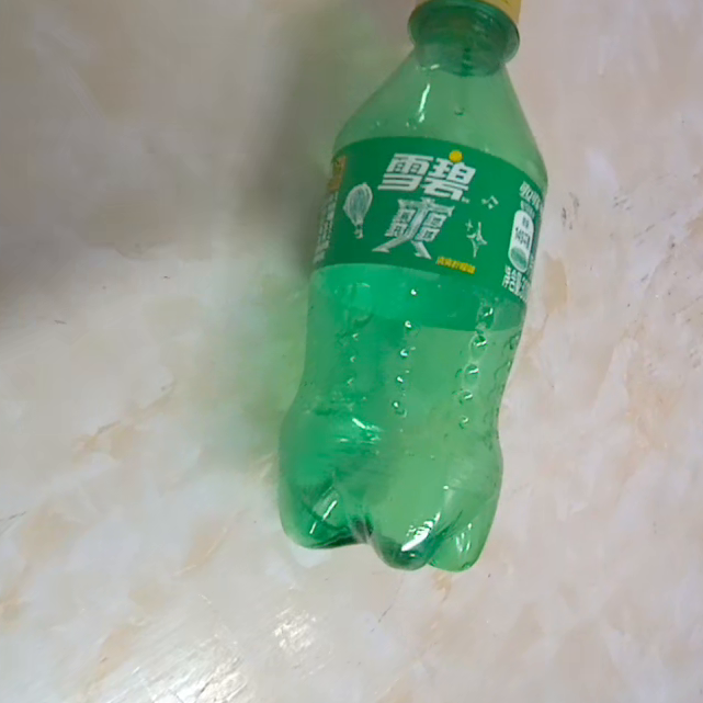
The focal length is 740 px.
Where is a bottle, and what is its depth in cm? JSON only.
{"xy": [390, 457], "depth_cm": 18.1}
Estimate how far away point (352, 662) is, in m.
0.239
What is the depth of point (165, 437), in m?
0.200
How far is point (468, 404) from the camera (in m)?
0.187
